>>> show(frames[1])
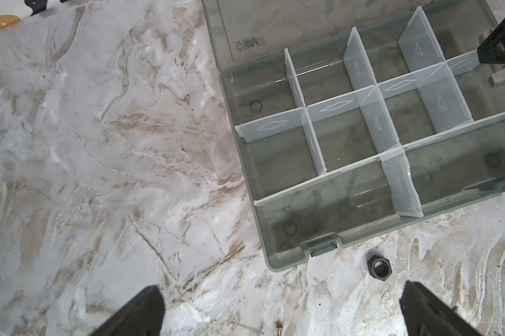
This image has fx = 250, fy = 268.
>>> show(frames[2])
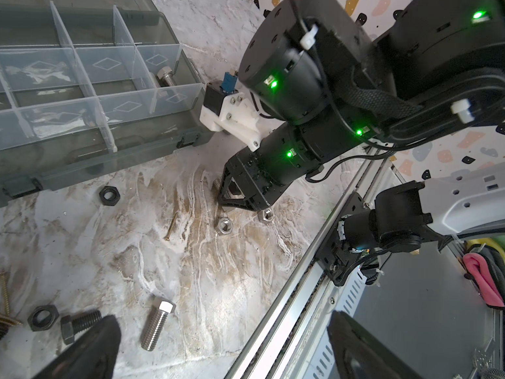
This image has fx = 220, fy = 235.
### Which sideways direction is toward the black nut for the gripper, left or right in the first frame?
right

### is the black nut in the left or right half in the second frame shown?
left

